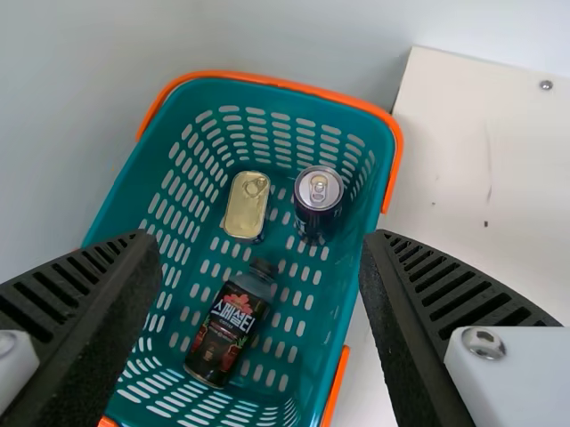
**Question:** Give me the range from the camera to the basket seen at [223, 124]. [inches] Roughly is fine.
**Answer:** 19 inches

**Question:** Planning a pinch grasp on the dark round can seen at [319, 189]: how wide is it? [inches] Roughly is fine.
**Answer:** 2 inches

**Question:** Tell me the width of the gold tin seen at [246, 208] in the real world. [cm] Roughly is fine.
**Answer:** 5 centimeters

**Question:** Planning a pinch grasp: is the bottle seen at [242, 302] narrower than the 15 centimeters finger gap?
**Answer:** yep

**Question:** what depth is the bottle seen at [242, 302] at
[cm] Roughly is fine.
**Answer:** 43 centimeters

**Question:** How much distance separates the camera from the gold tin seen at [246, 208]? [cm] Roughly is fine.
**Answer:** 49 centimeters

